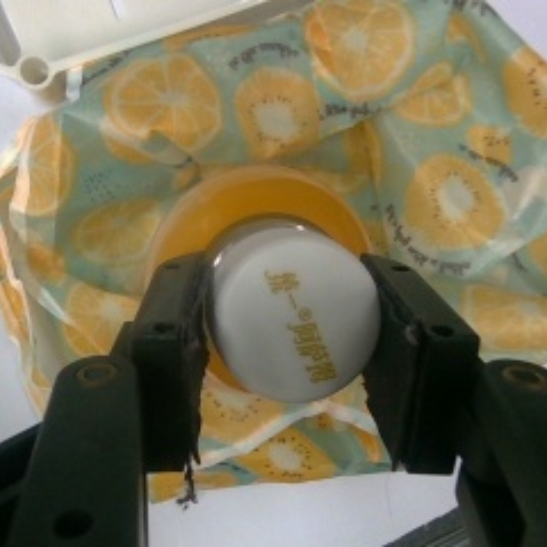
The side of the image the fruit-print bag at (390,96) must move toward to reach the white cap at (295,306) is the left.
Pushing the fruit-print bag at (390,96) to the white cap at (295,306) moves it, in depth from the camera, closer
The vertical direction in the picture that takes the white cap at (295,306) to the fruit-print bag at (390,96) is up.
